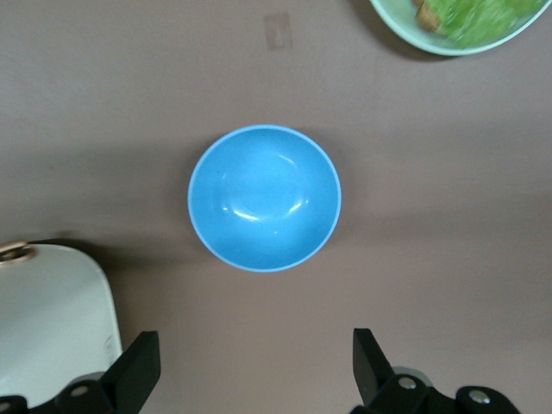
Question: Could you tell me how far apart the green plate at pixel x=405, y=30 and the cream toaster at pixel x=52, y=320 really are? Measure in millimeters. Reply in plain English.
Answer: Straight line: 384 mm.

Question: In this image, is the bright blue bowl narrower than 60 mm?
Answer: no

